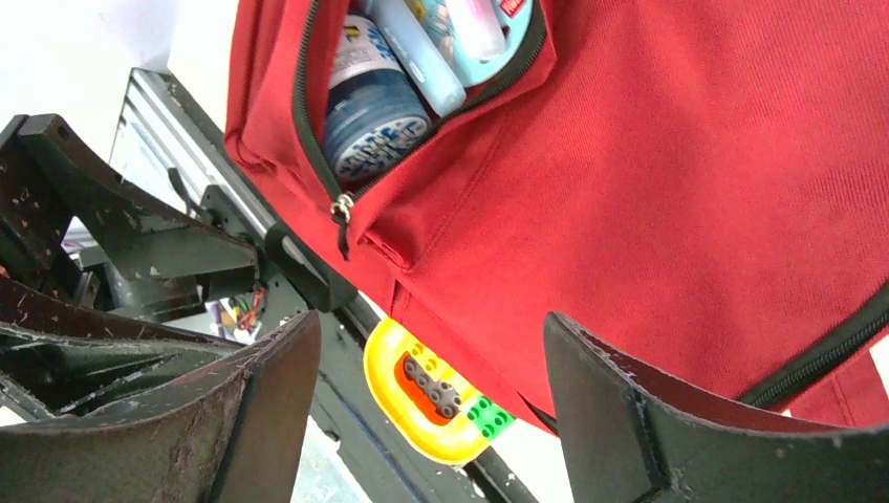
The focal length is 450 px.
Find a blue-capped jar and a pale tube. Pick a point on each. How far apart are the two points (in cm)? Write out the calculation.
Blue-capped jar: at (372, 115), depth ~ 22.8 cm
Pale tube: at (419, 52), depth ~ 24.3 cm
Difference in the image plane ~ 4.5 cm
Depth difference = 24.3 - 22.8 = 1.5 cm
Total distance = sqrt(difference in the image plane**2 + depth difference**2) = sqrt(4.5**2 + 1.5**2) = 4.7 cm
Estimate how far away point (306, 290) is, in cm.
44.0
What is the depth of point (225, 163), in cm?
51.0
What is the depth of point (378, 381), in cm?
38.8
